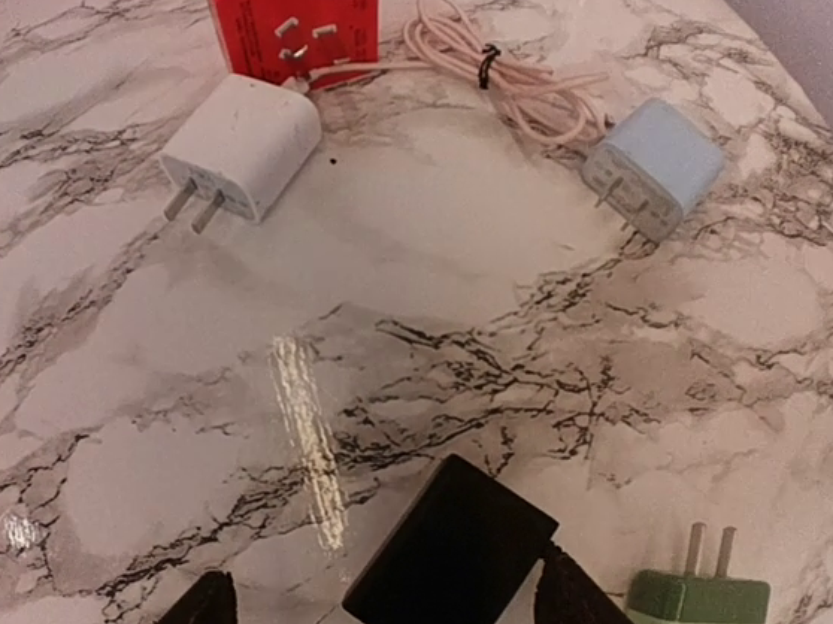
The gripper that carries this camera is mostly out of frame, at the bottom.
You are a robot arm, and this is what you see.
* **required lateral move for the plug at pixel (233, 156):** left
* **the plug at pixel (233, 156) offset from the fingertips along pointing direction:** 104 mm
